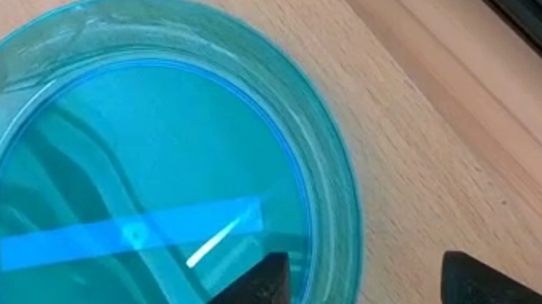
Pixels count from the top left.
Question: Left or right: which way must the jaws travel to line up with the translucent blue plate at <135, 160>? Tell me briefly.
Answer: Left!

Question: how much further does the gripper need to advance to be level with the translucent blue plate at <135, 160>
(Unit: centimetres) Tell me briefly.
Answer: About 7.5 centimetres.

